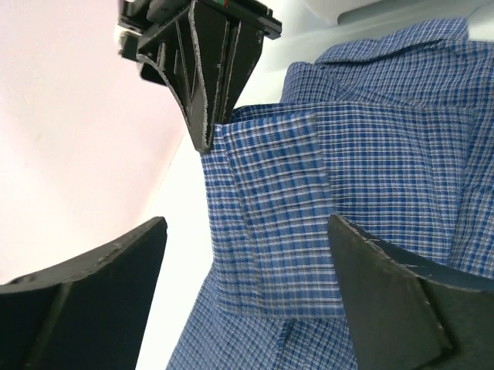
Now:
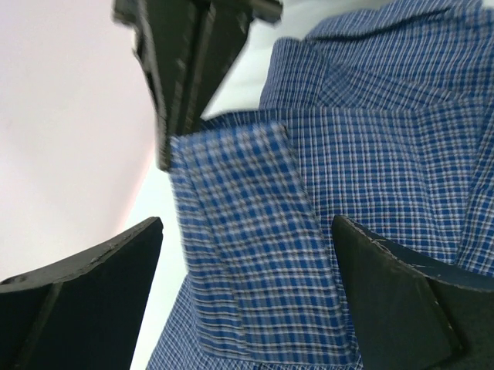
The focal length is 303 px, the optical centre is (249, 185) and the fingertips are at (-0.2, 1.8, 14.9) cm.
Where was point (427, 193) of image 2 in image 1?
[432, 185]
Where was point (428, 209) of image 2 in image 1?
[433, 199]
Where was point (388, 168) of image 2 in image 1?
[400, 161]
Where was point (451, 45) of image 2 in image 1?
[444, 69]
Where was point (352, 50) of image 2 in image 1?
[358, 73]
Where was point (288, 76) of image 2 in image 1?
[303, 95]
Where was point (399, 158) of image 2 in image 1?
[410, 152]
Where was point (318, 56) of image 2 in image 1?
[329, 78]
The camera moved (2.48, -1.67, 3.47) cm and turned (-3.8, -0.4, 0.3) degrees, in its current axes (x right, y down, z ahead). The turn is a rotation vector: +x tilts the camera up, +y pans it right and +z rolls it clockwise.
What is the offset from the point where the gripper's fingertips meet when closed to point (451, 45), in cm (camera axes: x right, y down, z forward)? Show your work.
Match in image 1: (444, 69)
Lens distortion: small
With the camera's turn undone = (444, 69) rotated by (3.8, 0.4, -0.3) degrees = (452, 44)
Shift in x = 452 − 451 = 1 px, too small to triangulate
Estimated depth ≈ 24.1 cm
Right of the camera ≈ 16.3 cm
Down from the camera ≈ -11.3 cm
Offset = (right, down, depth) − fingertips = (16.3, -11.3, 24.1) − (-0.2, 1.8, 14.9) = (16.5, -13.1, 9.2) cm
Would closing now pinch that exact spot? no
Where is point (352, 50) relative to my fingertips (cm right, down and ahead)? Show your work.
Match in image 1: (358, 73)
Lens distortion: small
With the camera's turn undone = (358, 73) rotated by (3.8, 0.4, -0.3) degrees = (363, 49)
Shift in x = 363 − 352 = 11 px
Pixels from centre = 363 − 249 = 114 px
Depth = (focal length × move right − pixels from centre × move ahead) / shift = (303 × 2.48 − 114 × 3.47) / 11 = (751.44 − 395.58) / 11 = 355.86 / 11 = 32.4 cm
Right of the camera = (x − centre x) × depth / focal length = (352 − 249) × 32.4 / 303 = 11.0 cm
Down from the camera = (y − centre y) × depth / focal length = (50 − 185) × 32.4 / 303 = -14.4 cm
Offset = (right, down, depth) − fingertips = (11.0, -14.4, 32.4) − (-0.2, 1.8, 14.9) = (11.2, -16.2, 17.5) cm
Would closing now pinch that exact spot? no
